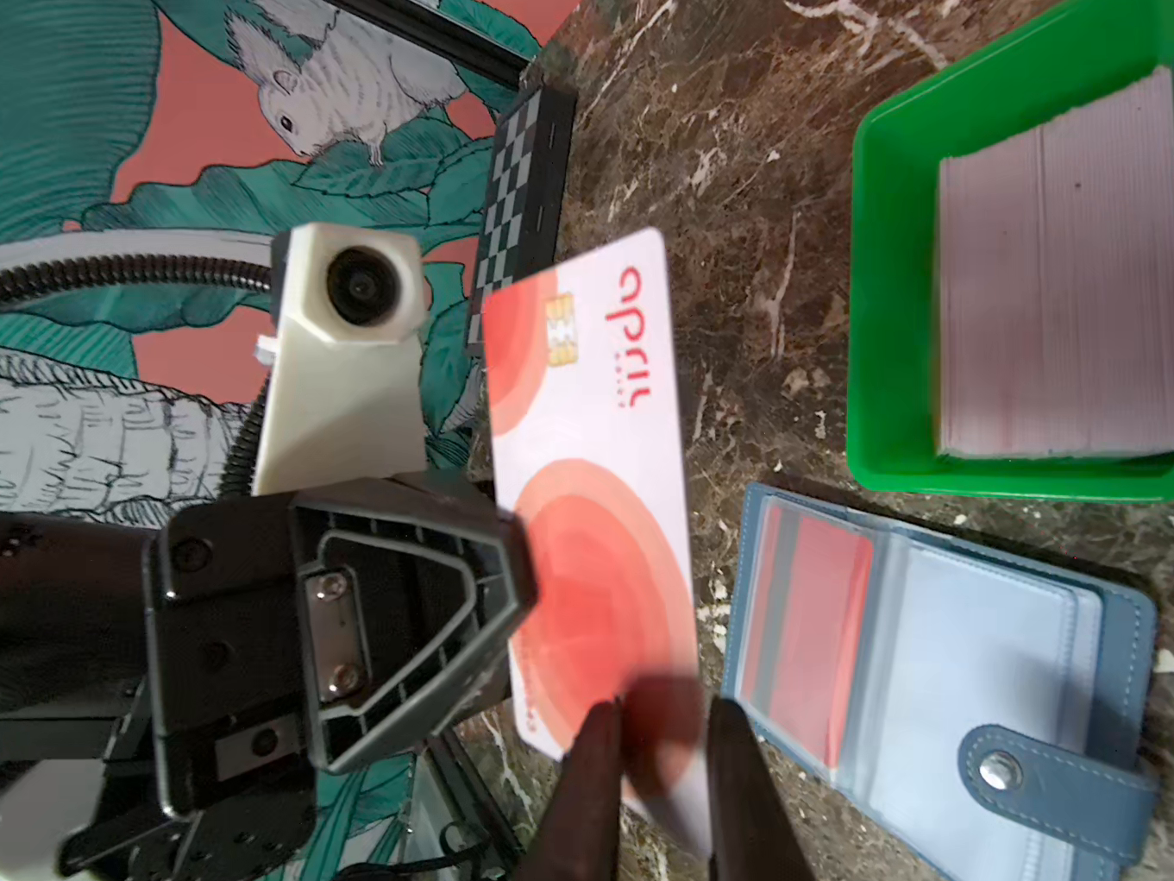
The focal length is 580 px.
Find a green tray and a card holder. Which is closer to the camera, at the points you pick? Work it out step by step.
Green tray: at (1099, 43), depth: about 16.5 cm
Card holder: at (920, 651), depth: about 20.9 cm
Depths: 16.5 < 20.9
Closer: green tray
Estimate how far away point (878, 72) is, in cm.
27.2
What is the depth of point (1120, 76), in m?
0.16
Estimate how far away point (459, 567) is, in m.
0.12
